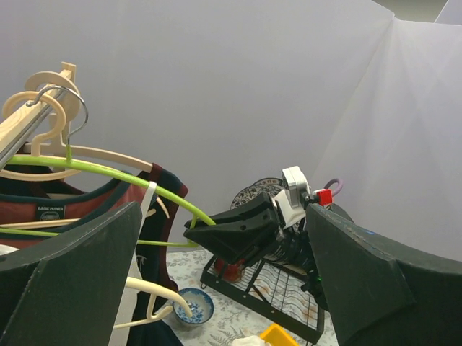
- do i go right to grab the chrome hook at (44, 90)?
- no
- Let me know the depth of the chrome hook at (44, 90). Use cm. Reply in plain English.
- Along the camera's viewing axis, the chrome hook at (44, 90) is 36.1 cm out.
